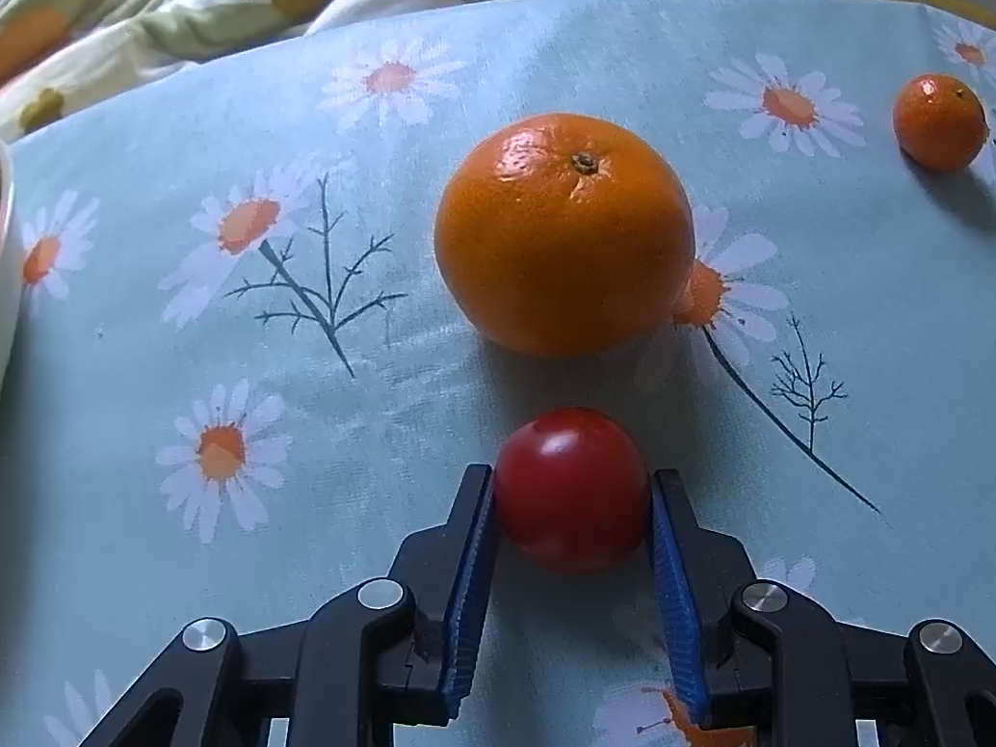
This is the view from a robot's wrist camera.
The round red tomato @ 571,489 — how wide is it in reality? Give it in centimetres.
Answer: 2.9 cm.
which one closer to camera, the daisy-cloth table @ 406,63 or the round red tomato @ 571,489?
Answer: The round red tomato.
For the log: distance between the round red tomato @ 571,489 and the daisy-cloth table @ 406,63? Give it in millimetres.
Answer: 172 mm.
